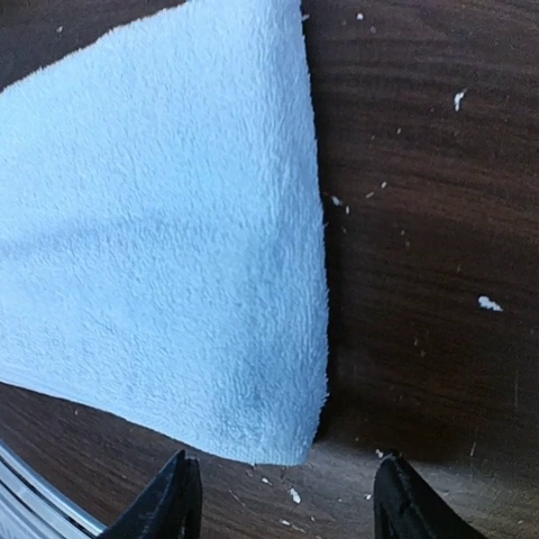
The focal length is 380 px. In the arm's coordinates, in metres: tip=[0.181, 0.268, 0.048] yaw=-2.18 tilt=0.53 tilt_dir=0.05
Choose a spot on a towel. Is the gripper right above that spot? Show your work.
Towel: at (120, 229)
Spot straight below the gripper: (313, 432)
Offset right in the image ≈ -0.074 m
Offset up in the image ≈ 0.071 m
Image right, in the arm's axes = (cos(yaw), sin(yaw)) = (cos(-2.18), sin(-2.18)) = (-0.572, -0.820)
Image up, in the arm's axes = (-sin(yaw), cos(yaw)) = (0.820, -0.572)
Move = offset right × image right + offset up × image up = -0.074 × (-0.572, -0.820) + 0.071 × (0.820, -0.572) = (0.101, 0.020) m
Goal = tip + move = (0.181, 0.268) + (0.101, 0.020) = (0.282, 0.288) m
Length of the move = √(0.101² + 0.020²) = 0.103 m
Lined up (within 0.02 m)? 0.103 ≥ 0.02, so no
